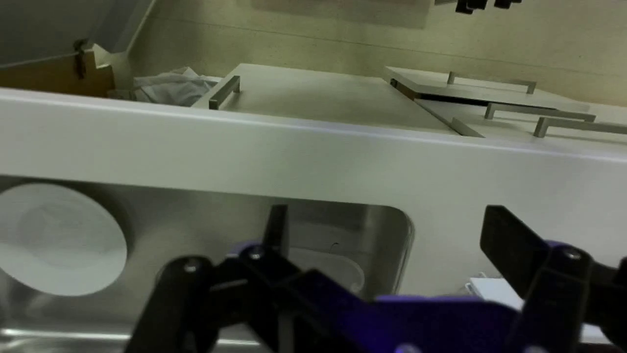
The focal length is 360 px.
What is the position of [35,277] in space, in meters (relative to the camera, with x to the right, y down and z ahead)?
(-0.534, 0.190, 0.681)

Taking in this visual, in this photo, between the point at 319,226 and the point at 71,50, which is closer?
the point at 319,226

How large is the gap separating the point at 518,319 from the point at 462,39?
139.3 centimetres

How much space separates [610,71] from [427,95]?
0.952m

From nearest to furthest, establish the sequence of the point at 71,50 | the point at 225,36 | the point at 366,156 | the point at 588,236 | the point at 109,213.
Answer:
the point at 366,156, the point at 588,236, the point at 109,213, the point at 71,50, the point at 225,36

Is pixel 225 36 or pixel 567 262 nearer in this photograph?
pixel 567 262

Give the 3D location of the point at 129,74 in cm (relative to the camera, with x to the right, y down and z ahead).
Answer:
(-66.4, -36.2, 126.8)

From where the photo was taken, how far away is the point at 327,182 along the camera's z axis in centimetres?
48.3

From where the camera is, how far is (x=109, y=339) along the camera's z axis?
75.9 cm

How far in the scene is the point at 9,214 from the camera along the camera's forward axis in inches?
24.65

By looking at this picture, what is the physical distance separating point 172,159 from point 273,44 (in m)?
0.911

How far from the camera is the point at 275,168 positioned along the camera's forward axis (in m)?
0.470

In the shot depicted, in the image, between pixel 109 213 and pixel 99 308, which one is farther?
pixel 99 308

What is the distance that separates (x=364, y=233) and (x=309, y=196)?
21.6 cm

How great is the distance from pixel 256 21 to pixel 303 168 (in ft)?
3.060

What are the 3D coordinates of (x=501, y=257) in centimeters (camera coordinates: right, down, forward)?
(7.3, 3.2, 14.4)

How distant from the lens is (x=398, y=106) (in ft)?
2.659

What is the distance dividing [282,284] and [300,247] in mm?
620

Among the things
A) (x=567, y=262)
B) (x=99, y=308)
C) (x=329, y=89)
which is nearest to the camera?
(x=567, y=262)

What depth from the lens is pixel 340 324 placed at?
80 mm

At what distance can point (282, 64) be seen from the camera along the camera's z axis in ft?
4.207

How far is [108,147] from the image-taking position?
446 mm

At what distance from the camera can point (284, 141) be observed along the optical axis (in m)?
0.456
